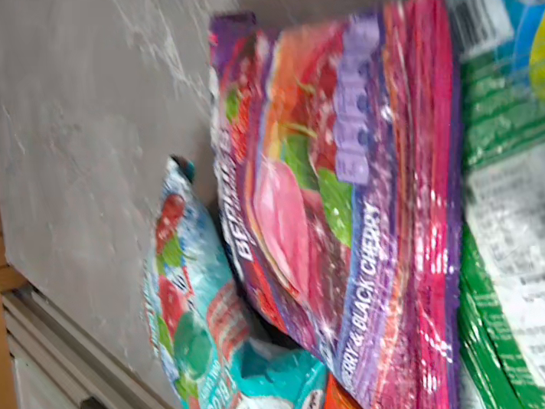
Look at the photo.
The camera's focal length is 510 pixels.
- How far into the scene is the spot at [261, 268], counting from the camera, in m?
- 0.212 m
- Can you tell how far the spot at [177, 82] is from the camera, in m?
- 0.304 m
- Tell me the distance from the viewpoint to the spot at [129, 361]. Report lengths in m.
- 0.418 m
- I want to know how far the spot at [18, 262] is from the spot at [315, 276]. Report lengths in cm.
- 49.4 cm
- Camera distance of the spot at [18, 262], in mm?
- 577 mm
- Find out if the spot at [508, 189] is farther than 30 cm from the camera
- nope
